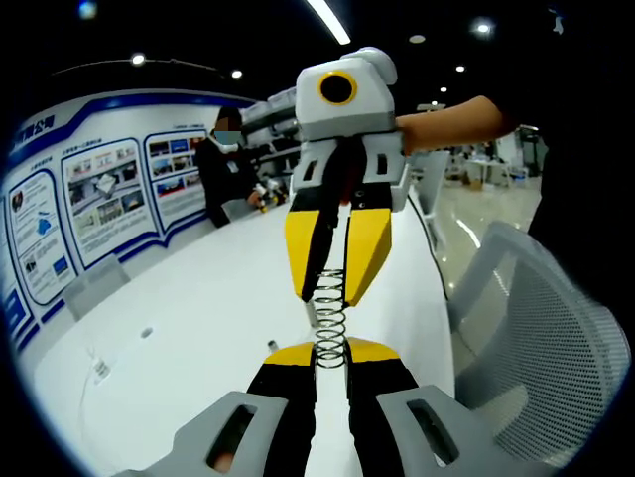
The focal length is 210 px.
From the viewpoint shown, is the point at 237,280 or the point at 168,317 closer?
the point at 168,317

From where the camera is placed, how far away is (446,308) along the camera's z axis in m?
0.300

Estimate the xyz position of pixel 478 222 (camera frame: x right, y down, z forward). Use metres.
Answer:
(2.362, -0.326, 2.562)

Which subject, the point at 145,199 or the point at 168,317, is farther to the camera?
the point at 145,199

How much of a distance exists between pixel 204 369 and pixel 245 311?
159 mm

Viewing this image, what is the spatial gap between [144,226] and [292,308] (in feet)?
6.960

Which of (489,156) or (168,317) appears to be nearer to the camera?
(168,317)

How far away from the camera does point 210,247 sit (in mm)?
878

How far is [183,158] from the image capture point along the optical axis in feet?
6.325

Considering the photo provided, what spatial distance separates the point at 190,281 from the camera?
1.879 ft

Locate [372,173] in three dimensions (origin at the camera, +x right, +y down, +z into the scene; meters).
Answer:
(0.030, -0.043, 0.122)

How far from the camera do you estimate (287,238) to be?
4.41 inches

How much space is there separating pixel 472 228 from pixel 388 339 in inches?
118.46

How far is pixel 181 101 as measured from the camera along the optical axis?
170.5 centimetres

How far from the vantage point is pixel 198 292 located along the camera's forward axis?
49.8cm

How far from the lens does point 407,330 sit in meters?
0.282

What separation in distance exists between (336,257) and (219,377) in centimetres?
40.5

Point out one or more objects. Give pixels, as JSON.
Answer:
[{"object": "spring", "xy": [332, 319]}]
